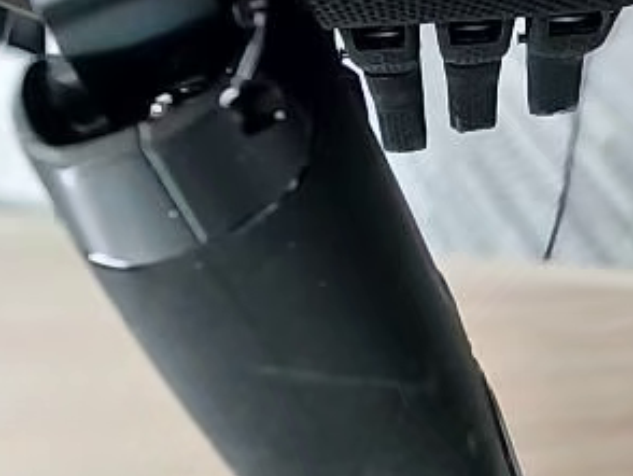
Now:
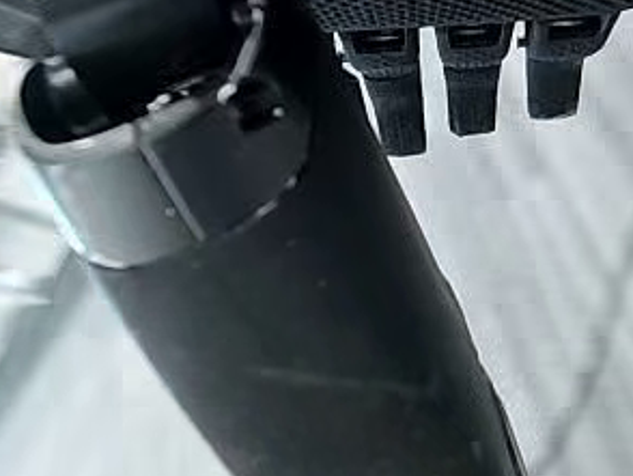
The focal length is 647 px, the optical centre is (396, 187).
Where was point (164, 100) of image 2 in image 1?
on the gripper
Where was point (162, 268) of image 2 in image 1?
on the gripper
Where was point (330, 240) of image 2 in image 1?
on the gripper
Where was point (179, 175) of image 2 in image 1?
on the gripper
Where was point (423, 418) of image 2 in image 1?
on the gripper
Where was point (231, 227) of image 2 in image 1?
on the gripper
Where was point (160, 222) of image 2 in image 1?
on the gripper
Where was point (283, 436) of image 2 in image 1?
on the gripper
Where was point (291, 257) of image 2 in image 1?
on the gripper
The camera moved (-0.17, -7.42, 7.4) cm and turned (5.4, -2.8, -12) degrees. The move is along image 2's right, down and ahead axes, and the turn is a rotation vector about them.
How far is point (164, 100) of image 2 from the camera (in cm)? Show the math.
Match in image 1: it moves with the camera, so can't triangulate
Depth ≈ 5.8 cm
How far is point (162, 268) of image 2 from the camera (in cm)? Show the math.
Match in image 1: it moves with the camera, so can't triangulate
Depth ≈ 6.2 cm
